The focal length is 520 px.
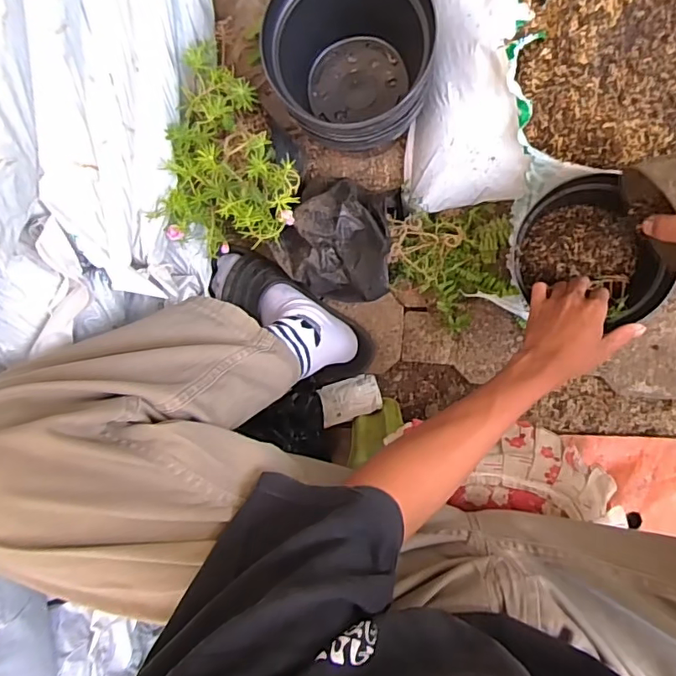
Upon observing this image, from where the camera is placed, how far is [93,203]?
47.3cm

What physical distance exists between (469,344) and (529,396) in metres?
0.236

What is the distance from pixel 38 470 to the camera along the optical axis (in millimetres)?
320

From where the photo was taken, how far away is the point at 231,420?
492 mm

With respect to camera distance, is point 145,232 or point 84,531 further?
point 145,232

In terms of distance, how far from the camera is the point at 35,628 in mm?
446

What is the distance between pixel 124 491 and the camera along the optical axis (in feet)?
1.150

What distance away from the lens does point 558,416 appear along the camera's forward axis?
741 millimetres

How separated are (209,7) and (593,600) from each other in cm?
79.0

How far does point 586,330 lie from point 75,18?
0.562 m

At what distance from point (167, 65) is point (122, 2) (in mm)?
79

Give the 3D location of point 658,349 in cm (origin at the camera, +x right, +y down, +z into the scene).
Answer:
(42.2, 1.5, 68.2)

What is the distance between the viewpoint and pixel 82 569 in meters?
0.345

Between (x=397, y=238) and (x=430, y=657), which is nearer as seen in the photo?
(x=430, y=657)

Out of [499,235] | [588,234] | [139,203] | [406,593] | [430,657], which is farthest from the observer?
[499,235]

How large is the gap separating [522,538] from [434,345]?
1.003 ft

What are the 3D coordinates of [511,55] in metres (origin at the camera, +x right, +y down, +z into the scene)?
(0.184, -0.300, 0.551)

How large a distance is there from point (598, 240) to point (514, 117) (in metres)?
0.176

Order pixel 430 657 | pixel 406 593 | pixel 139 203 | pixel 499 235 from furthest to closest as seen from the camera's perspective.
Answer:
pixel 499 235, pixel 139 203, pixel 406 593, pixel 430 657

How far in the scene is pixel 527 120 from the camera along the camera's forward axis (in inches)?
22.78

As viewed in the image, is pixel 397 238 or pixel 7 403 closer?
pixel 7 403

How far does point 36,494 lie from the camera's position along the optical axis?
319 millimetres

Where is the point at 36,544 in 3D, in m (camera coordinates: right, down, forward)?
(-0.189, 0.130, 0.325)
